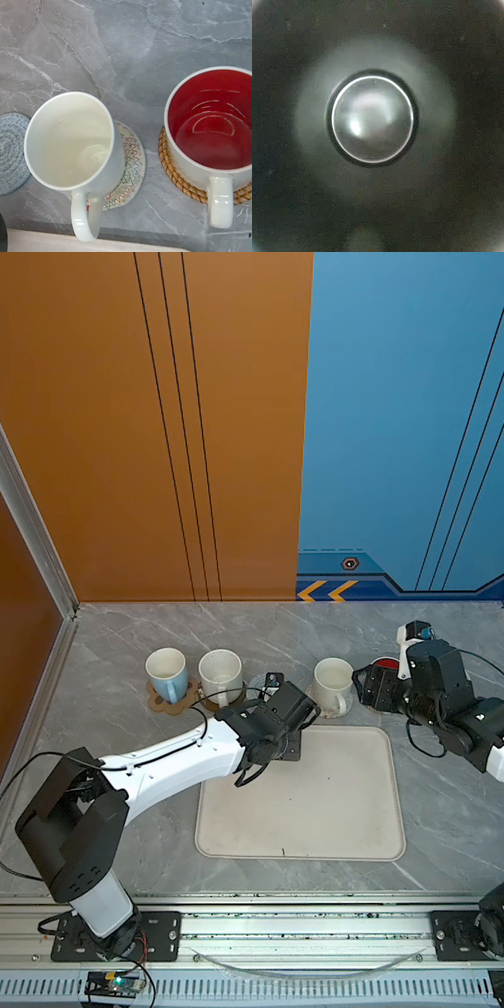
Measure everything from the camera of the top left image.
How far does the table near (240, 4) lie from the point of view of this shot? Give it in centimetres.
Approximately 38.0 centimetres.

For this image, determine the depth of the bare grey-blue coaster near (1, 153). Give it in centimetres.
Around 36.1 centimetres.

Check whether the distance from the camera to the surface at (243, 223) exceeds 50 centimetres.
No.

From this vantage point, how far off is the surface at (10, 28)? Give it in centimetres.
45.2 centimetres or so.

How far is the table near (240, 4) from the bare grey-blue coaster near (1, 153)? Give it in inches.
Somewhere around 13.9 inches.

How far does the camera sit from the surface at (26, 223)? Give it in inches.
It's roughly 12.8 inches from the lens.

